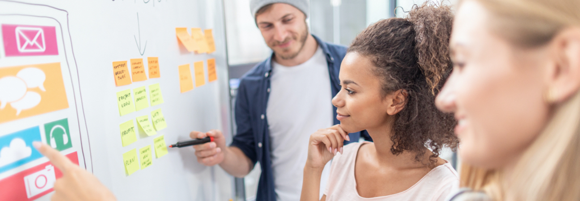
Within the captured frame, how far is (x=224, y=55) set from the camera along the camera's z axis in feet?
4.80

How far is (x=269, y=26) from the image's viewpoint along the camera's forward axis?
1.45 meters

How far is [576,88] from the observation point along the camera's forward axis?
37cm

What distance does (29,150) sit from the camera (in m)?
0.60

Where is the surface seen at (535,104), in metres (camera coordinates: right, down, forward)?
(0.30, 0.00, 0.40)

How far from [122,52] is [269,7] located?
72 cm

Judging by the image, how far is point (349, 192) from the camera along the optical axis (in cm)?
102

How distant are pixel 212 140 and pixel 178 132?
150mm

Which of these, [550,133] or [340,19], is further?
[340,19]

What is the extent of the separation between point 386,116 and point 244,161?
76 centimetres

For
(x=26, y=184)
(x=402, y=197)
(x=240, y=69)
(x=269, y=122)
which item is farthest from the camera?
(x=240, y=69)

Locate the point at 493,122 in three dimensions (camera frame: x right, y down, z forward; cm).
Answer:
(26, 3, 41)

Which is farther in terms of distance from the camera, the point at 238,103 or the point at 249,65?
the point at 249,65

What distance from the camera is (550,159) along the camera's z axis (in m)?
0.41

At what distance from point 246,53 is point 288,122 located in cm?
92

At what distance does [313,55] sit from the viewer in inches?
61.5

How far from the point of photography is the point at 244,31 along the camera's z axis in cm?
220

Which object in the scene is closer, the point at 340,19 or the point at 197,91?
the point at 197,91

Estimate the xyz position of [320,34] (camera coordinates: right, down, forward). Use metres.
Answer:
(0.29, -0.62, 3.00)

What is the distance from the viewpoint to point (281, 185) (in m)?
1.49

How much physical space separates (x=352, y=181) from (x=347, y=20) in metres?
2.42

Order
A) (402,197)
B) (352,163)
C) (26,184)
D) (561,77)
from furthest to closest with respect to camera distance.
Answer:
(352,163) > (402,197) > (26,184) > (561,77)

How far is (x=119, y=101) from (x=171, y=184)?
36 cm
